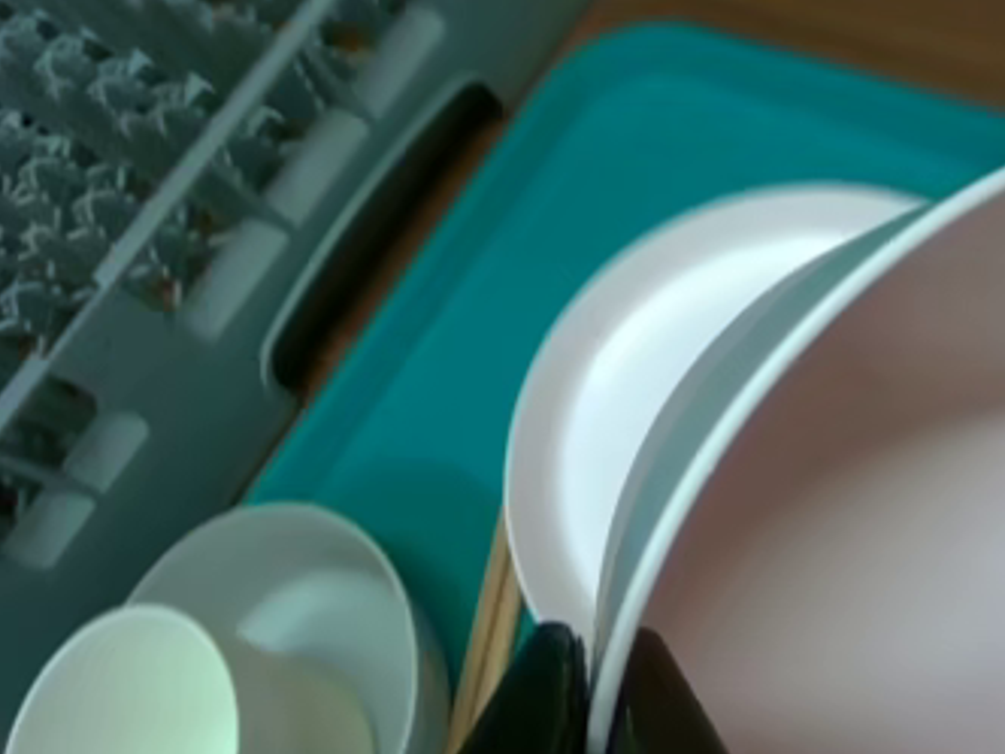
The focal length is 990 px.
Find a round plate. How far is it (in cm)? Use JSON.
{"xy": [703, 264], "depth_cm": 34.6}
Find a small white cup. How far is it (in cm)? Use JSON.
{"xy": [192, 752], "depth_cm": 24.6}
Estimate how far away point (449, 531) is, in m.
0.35
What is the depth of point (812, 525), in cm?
12.3
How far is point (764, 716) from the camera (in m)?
0.12
